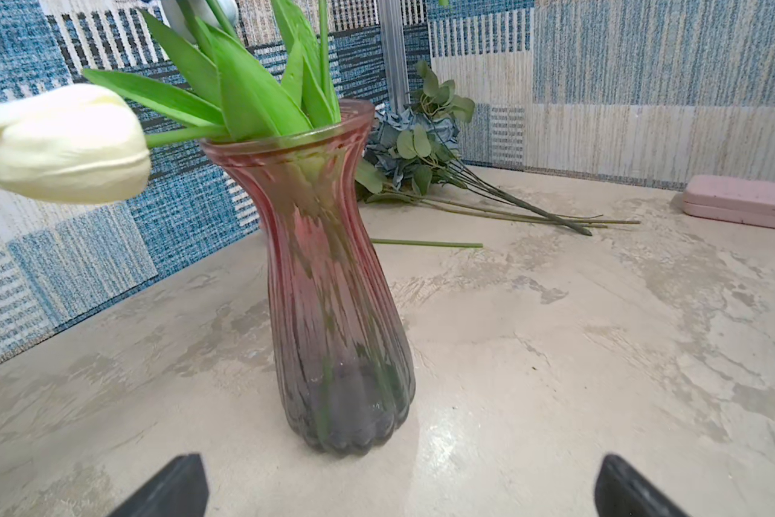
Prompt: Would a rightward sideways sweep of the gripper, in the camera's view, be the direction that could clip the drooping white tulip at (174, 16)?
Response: No.

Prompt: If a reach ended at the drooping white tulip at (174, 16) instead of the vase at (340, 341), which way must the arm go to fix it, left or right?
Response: Right.

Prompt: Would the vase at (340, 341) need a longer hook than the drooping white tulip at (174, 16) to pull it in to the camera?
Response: Yes.

